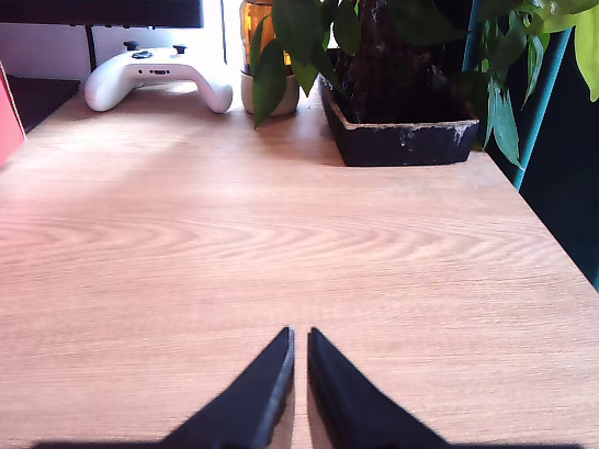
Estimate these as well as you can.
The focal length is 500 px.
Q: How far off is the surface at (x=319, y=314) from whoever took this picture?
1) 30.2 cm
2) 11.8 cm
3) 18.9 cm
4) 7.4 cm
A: 1
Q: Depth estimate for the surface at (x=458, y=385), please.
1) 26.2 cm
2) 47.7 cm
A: 1
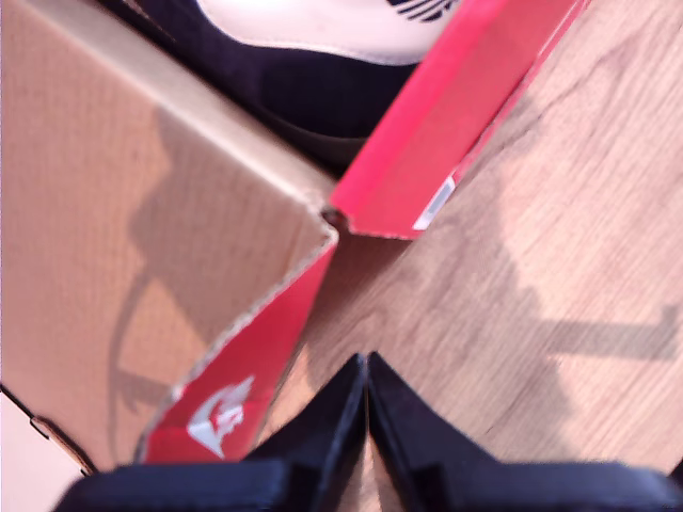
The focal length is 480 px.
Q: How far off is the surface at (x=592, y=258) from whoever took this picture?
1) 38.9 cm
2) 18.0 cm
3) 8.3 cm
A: 2
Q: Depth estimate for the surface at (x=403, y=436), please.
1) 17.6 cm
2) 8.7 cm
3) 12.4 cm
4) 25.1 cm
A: 2
